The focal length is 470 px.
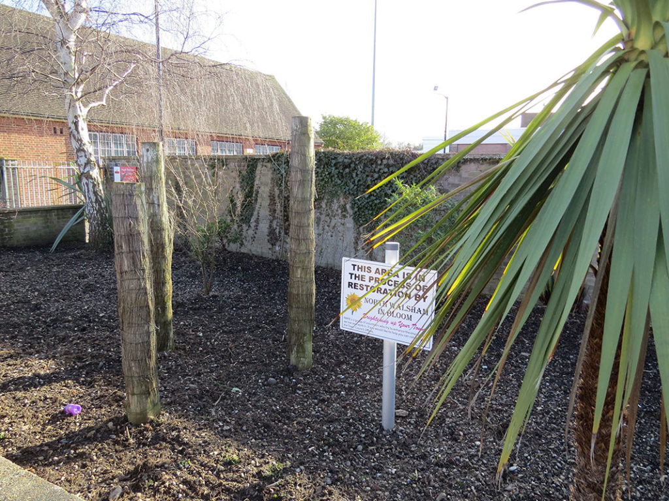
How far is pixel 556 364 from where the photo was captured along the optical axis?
3.93 metres

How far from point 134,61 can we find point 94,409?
7.29m

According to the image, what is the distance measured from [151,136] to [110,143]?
1098cm

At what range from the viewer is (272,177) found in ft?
25.2

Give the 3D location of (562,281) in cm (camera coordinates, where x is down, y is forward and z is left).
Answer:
(7, 104, -51)

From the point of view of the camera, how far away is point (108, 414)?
3.00m

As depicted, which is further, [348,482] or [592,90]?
[348,482]

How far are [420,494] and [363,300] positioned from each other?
119 centimetres

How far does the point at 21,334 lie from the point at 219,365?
211cm

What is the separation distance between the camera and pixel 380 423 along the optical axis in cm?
303

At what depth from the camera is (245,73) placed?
9.26 metres

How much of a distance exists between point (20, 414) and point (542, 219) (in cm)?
331

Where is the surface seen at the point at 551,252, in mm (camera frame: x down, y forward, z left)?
(5, 1065, -496)

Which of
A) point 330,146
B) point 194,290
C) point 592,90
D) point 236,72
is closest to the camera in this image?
point 592,90

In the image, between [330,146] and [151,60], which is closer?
[151,60]

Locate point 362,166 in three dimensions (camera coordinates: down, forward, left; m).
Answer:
(-1.17, 6.45, -0.38)

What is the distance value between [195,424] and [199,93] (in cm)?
746

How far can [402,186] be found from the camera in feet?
16.5

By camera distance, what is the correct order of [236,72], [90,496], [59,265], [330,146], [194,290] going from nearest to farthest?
[90,496]
[194,290]
[59,265]
[236,72]
[330,146]

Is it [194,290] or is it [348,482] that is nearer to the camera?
[348,482]

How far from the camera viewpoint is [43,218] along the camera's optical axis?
924cm

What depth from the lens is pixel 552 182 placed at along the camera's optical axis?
1289 mm

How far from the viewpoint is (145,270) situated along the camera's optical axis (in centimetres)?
287
